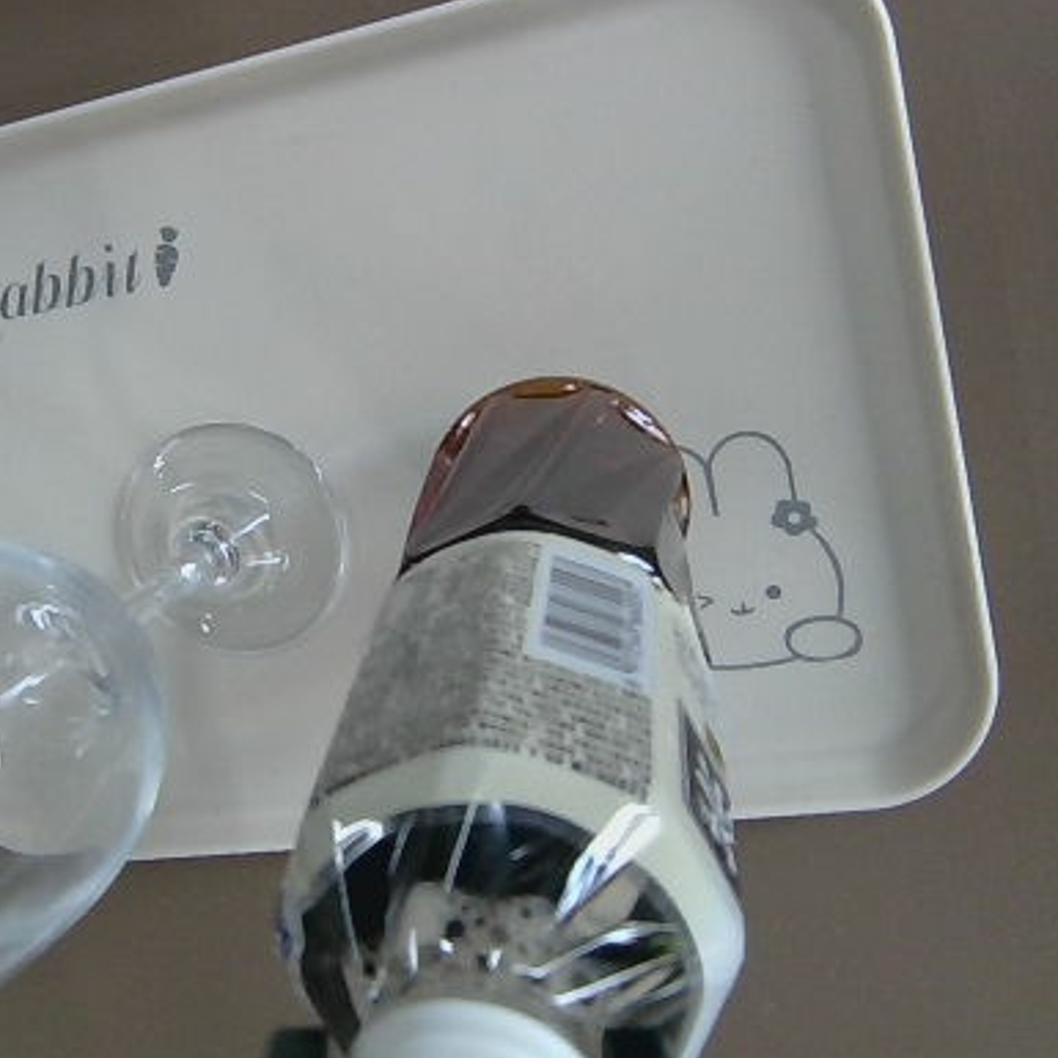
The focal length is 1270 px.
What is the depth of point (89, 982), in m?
0.413
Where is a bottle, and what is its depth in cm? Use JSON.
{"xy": [534, 682], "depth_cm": 15.8}
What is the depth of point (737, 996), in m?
0.351
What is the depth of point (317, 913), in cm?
14.1
